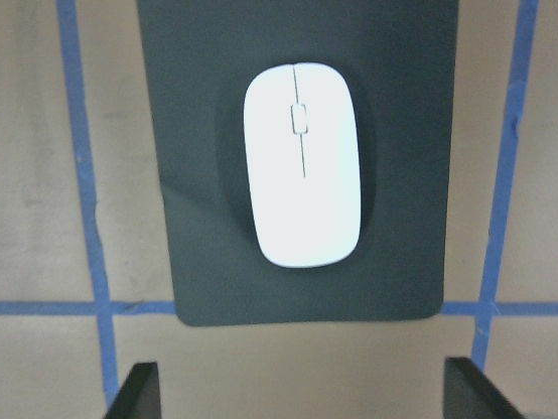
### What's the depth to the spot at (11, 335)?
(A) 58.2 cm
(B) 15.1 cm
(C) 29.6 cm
(C)

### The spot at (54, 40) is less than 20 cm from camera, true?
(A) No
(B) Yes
(A)

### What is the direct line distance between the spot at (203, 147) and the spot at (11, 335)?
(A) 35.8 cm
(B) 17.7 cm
(B)

